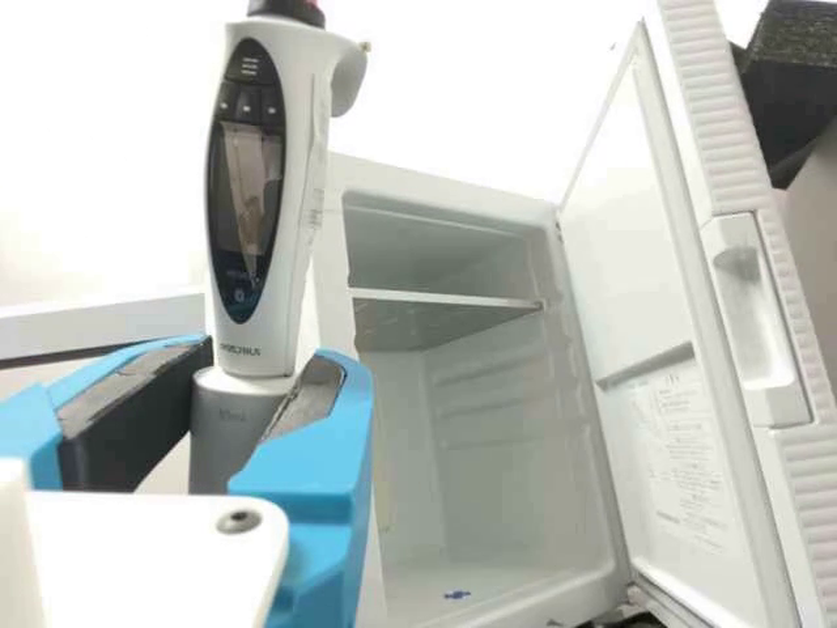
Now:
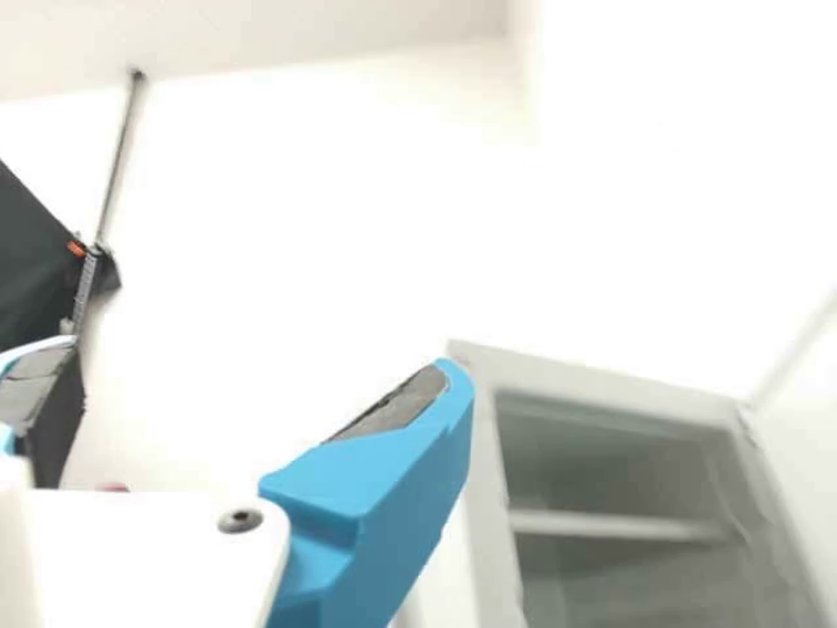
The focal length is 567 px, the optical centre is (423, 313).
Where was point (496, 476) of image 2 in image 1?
[341, 319]
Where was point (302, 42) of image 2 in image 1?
out of view
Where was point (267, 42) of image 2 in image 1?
out of view
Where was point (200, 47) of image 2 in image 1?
out of view
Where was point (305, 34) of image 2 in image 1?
out of view
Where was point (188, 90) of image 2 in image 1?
out of view
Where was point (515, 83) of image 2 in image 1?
out of view
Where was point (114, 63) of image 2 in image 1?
out of view
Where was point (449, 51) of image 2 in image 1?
out of view
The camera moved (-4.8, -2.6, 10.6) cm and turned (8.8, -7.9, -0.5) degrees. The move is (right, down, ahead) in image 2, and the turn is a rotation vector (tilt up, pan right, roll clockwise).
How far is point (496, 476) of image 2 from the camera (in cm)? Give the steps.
Match in image 1: (341, 319)
Lens distortion: small
With the camera's turn undone = (341, 319) rotated by (-8.8, 7.9, 0.5) degrees = (419, 406)
Parallax in x = 419 − 496 = -77 px
Pixels from centre = 419 − 423 = -4 px
Depth = (focal length × move right − pixels from centre × move ahead) / parallax = (567 × (-4.8) − (-4) × 10.6) / (-77) = (-2721.6 − (-42.4)) / (-77) = -2679.2 / (-77) = 34.8 cm
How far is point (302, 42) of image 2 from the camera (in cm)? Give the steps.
Match in image 1: out of view, so can't triangulate
Estimated depth ≈ 74.0 cm
